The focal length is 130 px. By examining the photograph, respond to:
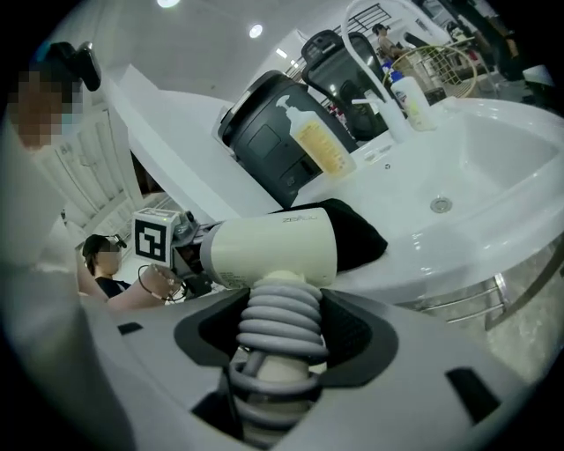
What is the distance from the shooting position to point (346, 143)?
585 mm

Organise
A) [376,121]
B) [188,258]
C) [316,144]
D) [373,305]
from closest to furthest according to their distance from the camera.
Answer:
[373,305] < [188,258] < [316,144] < [376,121]

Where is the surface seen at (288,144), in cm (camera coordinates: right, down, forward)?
(2.0, -40.6, 60.9)

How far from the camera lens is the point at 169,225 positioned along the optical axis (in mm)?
144

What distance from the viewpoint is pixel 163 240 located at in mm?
143

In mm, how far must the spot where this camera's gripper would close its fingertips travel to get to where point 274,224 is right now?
53

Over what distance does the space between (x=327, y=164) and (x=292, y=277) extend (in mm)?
387

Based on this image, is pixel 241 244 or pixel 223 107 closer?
pixel 241 244

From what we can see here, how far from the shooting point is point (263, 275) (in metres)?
0.102

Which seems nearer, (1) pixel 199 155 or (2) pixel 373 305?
(2) pixel 373 305

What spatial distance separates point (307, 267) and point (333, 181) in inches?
15.66

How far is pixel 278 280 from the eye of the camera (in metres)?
0.091

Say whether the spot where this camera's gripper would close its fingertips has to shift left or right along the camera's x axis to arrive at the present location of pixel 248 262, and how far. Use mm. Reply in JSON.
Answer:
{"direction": "left", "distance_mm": 21}

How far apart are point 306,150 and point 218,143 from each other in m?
0.556

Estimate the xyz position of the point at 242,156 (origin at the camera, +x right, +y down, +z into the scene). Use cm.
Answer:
(-25.1, -41.0, 72.7)

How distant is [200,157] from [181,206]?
44.67 inches

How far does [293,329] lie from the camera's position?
0.229ft

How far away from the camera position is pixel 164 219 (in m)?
0.144

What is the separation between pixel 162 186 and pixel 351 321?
1.936 metres

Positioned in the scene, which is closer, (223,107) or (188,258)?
(188,258)

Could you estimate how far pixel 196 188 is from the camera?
565 millimetres

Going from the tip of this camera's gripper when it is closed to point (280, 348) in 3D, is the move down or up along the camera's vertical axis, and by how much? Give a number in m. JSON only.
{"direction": "down", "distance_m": 0.018}

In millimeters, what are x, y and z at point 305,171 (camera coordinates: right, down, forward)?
(110, -283, 673)

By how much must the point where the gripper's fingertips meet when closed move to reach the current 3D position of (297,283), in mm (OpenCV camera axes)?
(16, -11, -17)

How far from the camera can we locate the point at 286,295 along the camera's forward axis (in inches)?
3.30

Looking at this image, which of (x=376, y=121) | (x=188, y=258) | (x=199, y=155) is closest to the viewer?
(x=188, y=258)

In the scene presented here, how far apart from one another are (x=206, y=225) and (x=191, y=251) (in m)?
0.064
